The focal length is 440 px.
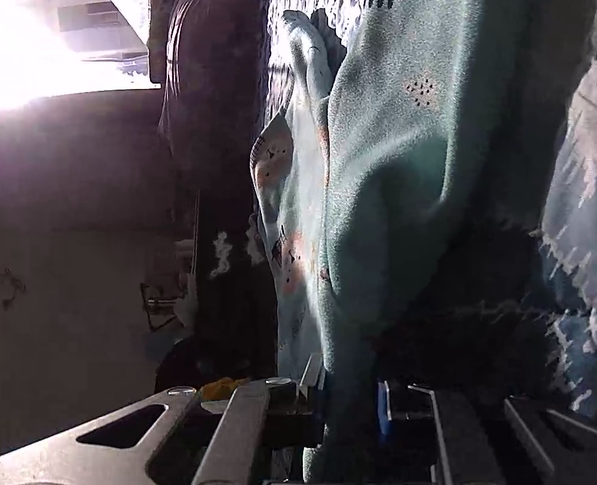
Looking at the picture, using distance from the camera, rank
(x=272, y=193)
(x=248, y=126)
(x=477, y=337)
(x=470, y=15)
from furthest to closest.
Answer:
1. (x=248, y=126)
2. (x=272, y=193)
3. (x=477, y=337)
4. (x=470, y=15)

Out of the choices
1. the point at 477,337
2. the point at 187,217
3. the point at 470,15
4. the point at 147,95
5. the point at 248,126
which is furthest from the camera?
the point at 187,217

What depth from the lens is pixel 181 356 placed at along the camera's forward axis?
5.177 ft

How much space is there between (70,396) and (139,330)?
0.495 meters

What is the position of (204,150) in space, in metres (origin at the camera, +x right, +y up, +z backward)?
(-0.303, 0.292, -1.380)

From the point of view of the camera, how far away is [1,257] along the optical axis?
7.256 ft

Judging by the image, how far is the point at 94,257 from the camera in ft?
7.456

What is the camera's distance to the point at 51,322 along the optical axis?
2062 mm

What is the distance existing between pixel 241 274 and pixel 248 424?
560 millimetres

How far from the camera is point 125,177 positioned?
86.00 inches

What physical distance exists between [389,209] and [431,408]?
57 mm

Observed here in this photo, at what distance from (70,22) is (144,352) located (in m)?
1.525

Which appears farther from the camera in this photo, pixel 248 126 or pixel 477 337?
pixel 248 126

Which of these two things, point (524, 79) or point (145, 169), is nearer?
point (524, 79)

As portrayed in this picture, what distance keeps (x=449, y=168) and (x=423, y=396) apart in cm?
6.0

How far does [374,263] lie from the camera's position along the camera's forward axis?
0.405ft

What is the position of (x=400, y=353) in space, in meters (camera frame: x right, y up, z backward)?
(0.033, -0.036, -0.140)

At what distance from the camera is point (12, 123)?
1844 mm

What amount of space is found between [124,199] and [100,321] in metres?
0.658

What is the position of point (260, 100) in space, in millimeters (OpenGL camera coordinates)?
(-96, 344, -1042)

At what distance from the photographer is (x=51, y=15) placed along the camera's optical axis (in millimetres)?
1501

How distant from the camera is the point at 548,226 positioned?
0.091 metres

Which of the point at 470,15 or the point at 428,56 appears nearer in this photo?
the point at 470,15
